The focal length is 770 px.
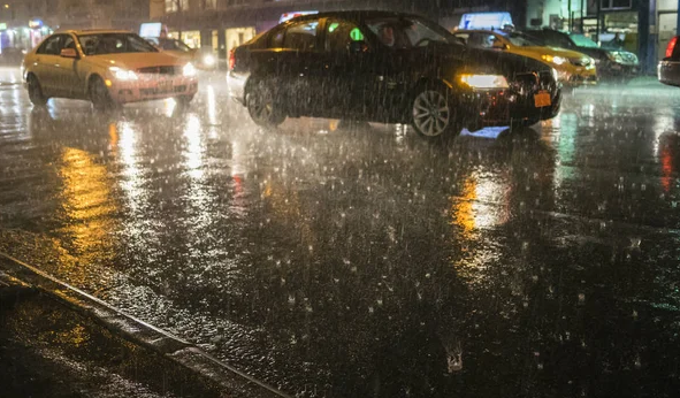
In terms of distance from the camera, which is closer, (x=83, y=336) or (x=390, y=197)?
(x=83, y=336)

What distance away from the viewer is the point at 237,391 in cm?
313

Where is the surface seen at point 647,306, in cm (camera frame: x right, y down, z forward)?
(165, 58, 411)

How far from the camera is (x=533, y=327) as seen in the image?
3824 mm

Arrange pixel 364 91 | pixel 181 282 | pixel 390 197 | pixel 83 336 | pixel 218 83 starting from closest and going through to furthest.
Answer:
pixel 83 336 → pixel 181 282 → pixel 390 197 → pixel 364 91 → pixel 218 83

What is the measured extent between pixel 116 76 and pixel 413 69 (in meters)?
7.01

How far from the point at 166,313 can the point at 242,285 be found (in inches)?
22.6

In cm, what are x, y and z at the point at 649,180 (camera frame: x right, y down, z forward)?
(307, -19, 760)

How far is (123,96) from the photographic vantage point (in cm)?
1473

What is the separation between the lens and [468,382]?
3.24 meters

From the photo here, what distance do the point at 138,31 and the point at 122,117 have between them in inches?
1999

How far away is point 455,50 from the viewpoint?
1022cm

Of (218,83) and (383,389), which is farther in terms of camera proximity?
(218,83)

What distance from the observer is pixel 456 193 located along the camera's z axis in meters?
7.05

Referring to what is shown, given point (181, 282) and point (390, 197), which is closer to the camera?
point (181, 282)

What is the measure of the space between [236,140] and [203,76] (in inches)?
895

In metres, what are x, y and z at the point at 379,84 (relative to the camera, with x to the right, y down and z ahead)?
(0.53, -1.56, 10.46)

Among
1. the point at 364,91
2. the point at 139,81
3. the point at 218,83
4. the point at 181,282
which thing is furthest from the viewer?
the point at 218,83

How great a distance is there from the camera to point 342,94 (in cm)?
1092

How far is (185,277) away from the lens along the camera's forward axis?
187 inches

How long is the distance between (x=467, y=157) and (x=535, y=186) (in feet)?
6.37

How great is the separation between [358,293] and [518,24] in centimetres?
3000

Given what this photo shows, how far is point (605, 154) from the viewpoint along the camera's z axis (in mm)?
9290
